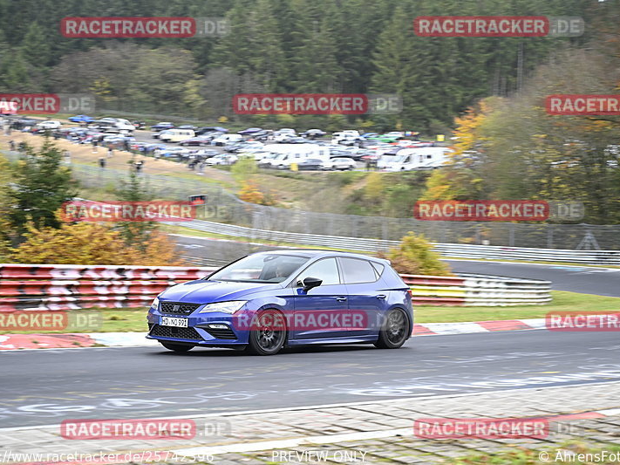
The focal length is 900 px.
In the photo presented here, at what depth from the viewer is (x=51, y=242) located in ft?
68.7

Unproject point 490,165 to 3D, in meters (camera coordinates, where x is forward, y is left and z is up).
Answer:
(63.37, -12.77, 4.75)

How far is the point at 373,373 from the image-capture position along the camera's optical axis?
10602mm

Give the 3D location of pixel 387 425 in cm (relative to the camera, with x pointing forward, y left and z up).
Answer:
(681, -59, -146)

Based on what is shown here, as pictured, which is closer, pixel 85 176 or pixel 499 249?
pixel 499 249

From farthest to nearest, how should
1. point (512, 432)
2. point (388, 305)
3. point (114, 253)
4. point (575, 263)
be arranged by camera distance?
point (575, 263) > point (114, 253) > point (388, 305) > point (512, 432)

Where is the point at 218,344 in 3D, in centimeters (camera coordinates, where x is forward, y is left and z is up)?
(1188, 121, -148)

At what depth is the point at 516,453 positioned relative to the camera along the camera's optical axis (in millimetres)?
5737

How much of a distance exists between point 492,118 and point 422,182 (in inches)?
618

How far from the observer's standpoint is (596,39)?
56817 millimetres

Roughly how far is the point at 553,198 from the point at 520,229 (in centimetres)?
880

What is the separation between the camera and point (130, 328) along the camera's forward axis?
50.3ft

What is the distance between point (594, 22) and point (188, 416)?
45.4m

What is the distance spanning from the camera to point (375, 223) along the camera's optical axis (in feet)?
170

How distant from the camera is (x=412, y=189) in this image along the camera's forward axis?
76.4 metres

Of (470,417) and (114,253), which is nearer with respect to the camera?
(470,417)

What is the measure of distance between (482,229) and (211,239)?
15993 mm

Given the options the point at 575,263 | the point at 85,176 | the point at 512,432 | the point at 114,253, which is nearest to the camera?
the point at 512,432

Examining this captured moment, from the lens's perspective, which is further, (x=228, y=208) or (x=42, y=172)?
(x=228, y=208)

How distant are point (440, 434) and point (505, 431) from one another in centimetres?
50

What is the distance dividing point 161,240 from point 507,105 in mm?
43868

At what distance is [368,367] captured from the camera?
1126 centimetres

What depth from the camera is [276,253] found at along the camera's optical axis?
13.4m
